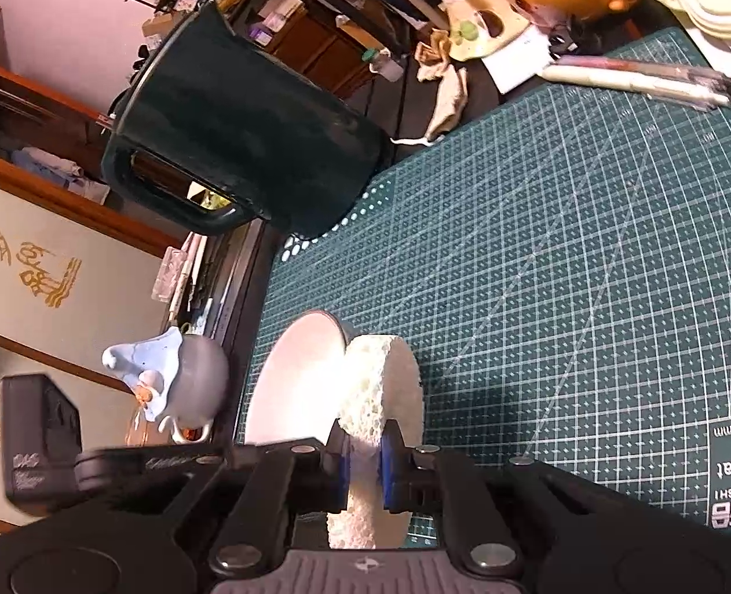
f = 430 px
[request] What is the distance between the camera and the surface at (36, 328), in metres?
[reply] 1.364
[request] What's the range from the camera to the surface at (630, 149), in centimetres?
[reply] 19.2
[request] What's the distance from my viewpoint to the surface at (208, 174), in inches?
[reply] 14.3
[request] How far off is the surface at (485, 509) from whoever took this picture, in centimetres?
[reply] 6.5
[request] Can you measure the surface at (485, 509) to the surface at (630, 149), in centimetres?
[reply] 21.3
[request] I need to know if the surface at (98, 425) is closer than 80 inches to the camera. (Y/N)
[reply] Y.
